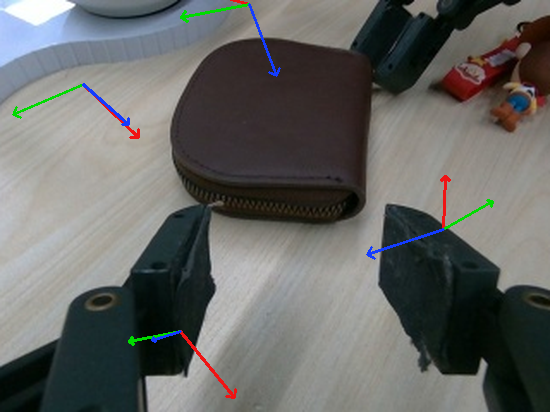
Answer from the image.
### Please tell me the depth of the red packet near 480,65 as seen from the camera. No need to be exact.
22 cm

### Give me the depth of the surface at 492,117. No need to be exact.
21 cm

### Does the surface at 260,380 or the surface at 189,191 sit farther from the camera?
the surface at 189,191

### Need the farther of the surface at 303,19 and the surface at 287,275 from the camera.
the surface at 303,19

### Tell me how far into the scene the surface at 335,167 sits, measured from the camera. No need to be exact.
15 cm

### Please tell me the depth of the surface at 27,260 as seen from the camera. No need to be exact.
15 cm

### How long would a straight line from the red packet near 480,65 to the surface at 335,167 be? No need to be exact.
13 cm

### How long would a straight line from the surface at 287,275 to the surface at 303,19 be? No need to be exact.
21 cm

